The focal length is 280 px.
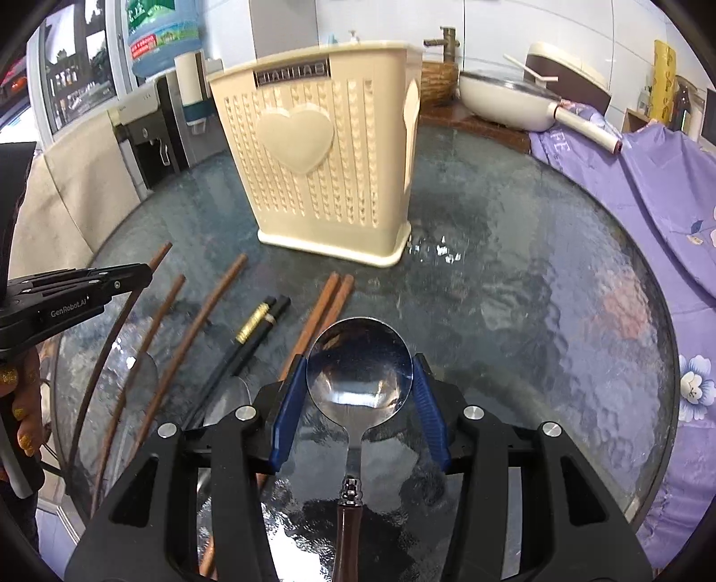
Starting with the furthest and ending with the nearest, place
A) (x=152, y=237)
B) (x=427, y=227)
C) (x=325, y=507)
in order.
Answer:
(x=152, y=237) → (x=427, y=227) → (x=325, y=507)

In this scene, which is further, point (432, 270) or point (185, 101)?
point (185, 101)

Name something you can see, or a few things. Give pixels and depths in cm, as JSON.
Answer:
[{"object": "large steel spoon", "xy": [358, 372], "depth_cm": 10.8}, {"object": "white pan", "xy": [510, 98], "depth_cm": 44.0}]

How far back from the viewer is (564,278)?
195 millimetres

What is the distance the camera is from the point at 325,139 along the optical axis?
149 mm

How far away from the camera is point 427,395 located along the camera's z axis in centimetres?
8.8

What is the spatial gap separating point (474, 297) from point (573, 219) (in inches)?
8.61

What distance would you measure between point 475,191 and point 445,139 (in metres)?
0.215

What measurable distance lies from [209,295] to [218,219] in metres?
0.125

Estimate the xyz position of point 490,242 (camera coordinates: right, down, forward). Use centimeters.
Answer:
(12.1, -4.2, 23.0)

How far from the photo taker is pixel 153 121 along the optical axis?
0.562m

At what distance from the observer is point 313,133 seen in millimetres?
147

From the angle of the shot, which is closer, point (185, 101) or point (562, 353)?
point (562, 353)

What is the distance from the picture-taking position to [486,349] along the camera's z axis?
0.524 ft

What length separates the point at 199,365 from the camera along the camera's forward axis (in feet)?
0.530

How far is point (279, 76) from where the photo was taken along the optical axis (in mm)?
123

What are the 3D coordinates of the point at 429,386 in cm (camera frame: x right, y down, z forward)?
(2.5, 3.4, 9.1)

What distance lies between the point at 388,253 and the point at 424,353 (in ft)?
0.274
